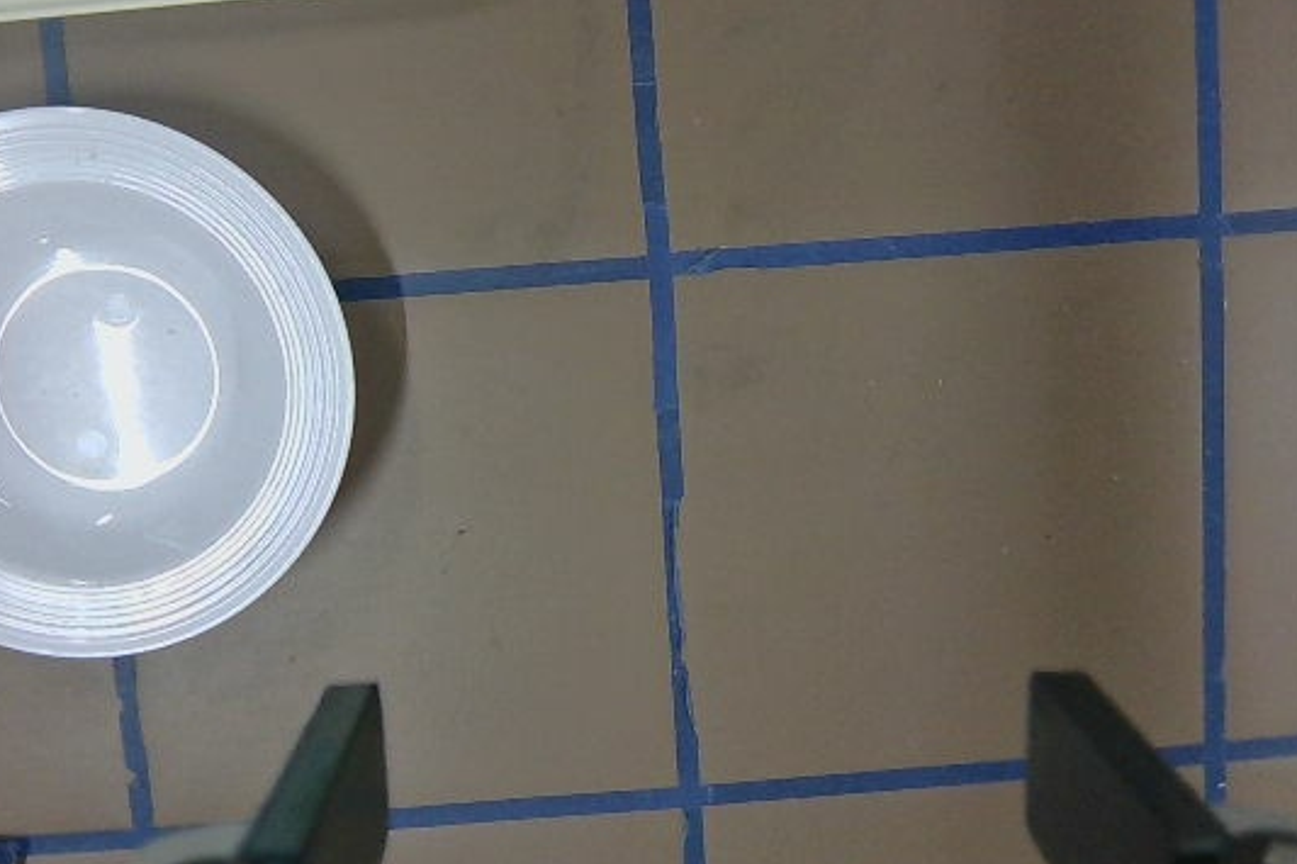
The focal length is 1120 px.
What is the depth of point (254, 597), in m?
0.47
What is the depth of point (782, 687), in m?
0.50
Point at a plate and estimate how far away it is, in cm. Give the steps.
Location: (93, 405)
Edge pixels: (93, 110), (93, 653)
Span in the image = 653 - 110 = 543 px
Physical span ≈ 22.3 cm
Depth = focal length · physical span / span in the image = 1120 · 22.3 / 543 = 46.0 cm
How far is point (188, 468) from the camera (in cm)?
48.1
